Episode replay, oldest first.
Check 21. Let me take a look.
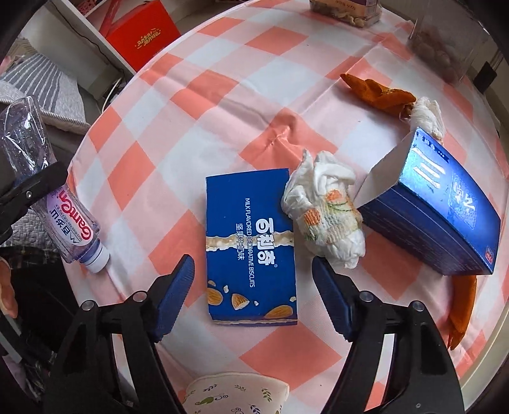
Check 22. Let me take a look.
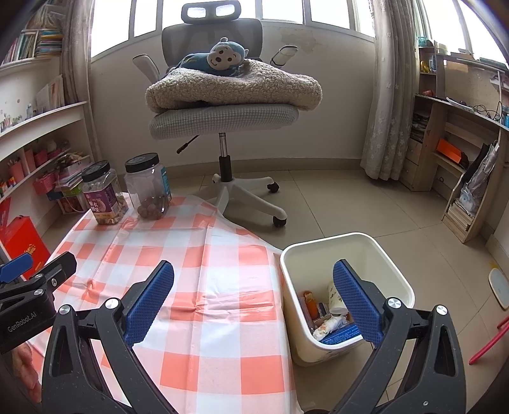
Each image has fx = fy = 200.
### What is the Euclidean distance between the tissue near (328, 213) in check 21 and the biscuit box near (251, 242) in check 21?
approx. 4.8 cm

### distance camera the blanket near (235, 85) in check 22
approx. 46.0 cm

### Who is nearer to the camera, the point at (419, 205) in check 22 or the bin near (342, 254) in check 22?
the bin near (342, 254) in check 22

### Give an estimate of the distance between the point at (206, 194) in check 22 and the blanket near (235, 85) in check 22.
approx. 53.1 cm

